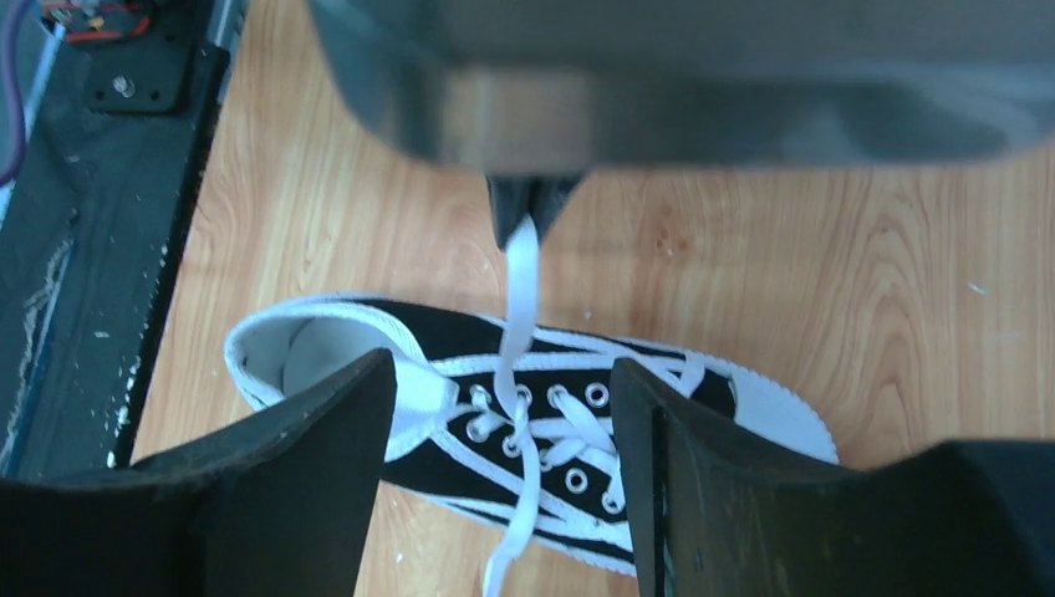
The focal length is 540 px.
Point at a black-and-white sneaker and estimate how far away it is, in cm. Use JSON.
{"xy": [455, 459], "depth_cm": 19.5}
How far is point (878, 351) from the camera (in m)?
0.24
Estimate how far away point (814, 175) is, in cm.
26.1
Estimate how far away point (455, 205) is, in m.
0.29
